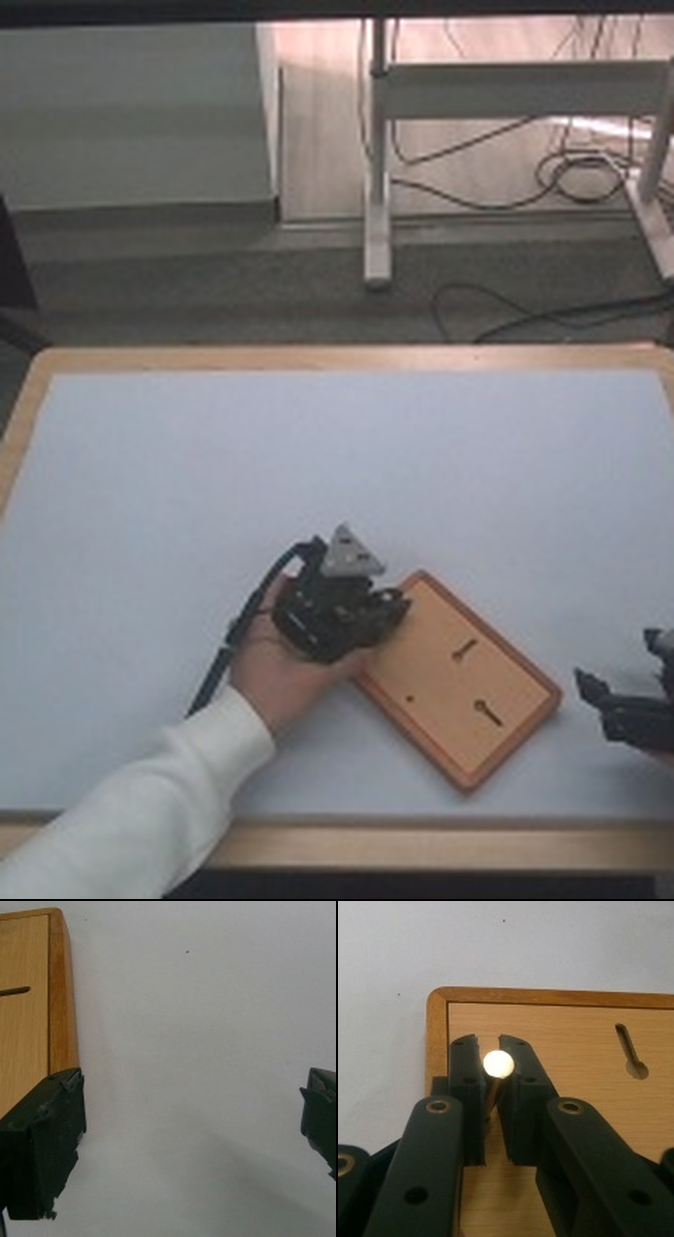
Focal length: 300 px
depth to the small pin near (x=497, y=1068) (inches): 4
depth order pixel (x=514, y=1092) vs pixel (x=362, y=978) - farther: pixel (x=362, y=978)
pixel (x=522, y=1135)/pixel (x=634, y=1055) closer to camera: pixel (x=522, y=1135)
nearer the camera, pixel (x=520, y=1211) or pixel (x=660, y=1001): pixel (x=520, y=1211)
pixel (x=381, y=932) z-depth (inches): 7
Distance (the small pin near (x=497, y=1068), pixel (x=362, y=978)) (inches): 4
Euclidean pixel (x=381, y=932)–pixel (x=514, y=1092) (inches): 6
